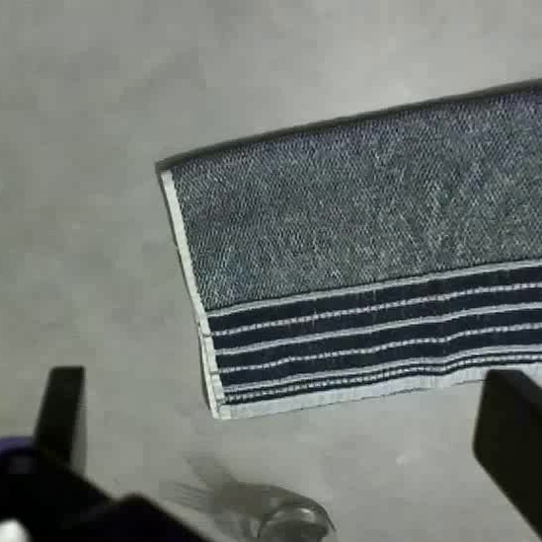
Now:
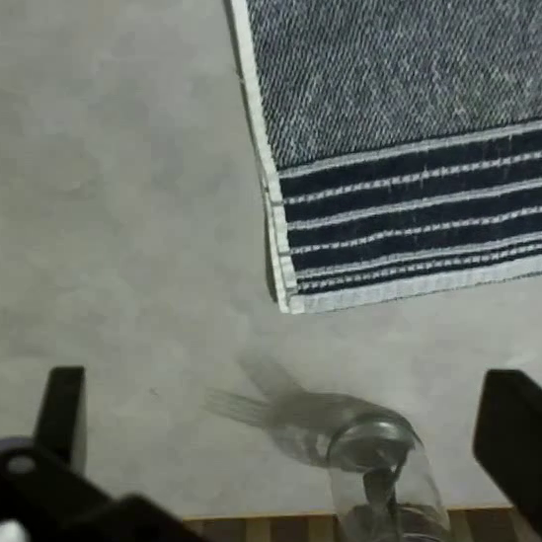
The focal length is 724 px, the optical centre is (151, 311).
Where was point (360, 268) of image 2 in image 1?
[272, 384]
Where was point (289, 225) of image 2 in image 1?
[217, 351]
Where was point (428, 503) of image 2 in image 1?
out of view
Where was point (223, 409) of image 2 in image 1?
[172, 495]
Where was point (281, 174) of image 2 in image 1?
[209, 314]
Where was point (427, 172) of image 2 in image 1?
[316, 315]
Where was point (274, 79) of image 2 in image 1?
[200, 248]
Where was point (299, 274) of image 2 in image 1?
[226, 389]
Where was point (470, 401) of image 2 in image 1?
[370, 491]
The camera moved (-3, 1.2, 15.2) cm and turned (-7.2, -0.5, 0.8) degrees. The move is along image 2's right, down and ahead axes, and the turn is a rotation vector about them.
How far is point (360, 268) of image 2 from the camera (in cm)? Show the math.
In image 1: (272, 384)
Lens distortion: small
Corrected for the turn = (272, 384) rotated by (7.2, 0.5, -0.8) degrees = (278, 291)
Shift in x = 278 - 360 = -82 px
Pixels from centre = 278 - 151 = 127 px
Depth = (focal length * move right - pixels from centre * move ahead) / shift = (724 * (-3) - 127 * 15.2) / (-82) = (-2172 - 1930.4) / (-82) = -4102.4 / (-82) = 50.0 cm
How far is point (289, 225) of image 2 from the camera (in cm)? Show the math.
In image 1: (217, 351)
Lens distortion: small
Corrected for the turn = (217, 351) rotated by (7.2, 0.5, -0.8) degrees = (223, 259)
Shift in x = 223 - 289 = -66 px
Pixels from centre = 223 - 151 = 72 px
Depth = (focal length * move right - pixels from centre * move ahead) / shift = (724 * (-3) - 72 * 15.2) / (-66) = (-2172 - 1094.4) / (-66) = -3266.4 / (-66) = 49.5 cm
